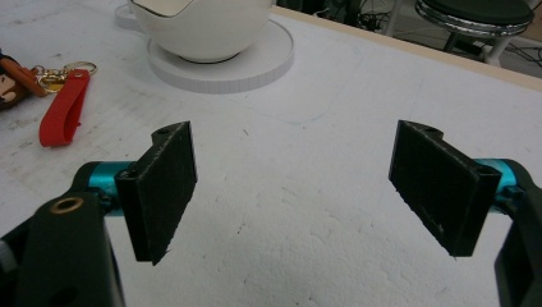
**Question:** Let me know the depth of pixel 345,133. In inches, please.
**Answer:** Roughly 9.6 in from the viewpoint.

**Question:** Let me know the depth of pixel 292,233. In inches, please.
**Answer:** Roughly 7.1 in from the viewpoint.

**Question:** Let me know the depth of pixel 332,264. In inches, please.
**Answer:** Roughly 6.6 in from the viewpoint.

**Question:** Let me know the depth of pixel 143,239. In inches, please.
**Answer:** Roughly 2.9 in from the viewpoint.

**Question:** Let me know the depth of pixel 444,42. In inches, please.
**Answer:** Roughly 68.4 in from the viewpoint.

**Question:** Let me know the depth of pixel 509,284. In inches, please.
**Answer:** Roughly 2.6 in from the viewpoint.

